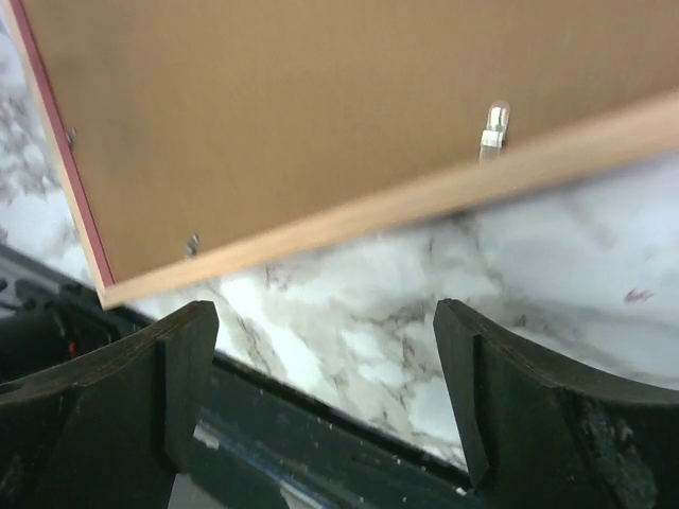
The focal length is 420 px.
camera distance: the spot at [530, 48] less than the spot at [260, 109]? Yes or no?
Yes
the spot at [115, 115] vs the spot at [625, 253], which is further away
The spot at [115, 115]
In terms of depth, which comes first from the camera: the spot at [2, 188] or the spot at [204, 494]?
The spot at [204, 494]
What depth would a depth sensor at the camera report for the spot at [375, 350] in cm?
Roughly 22.0 centimetres
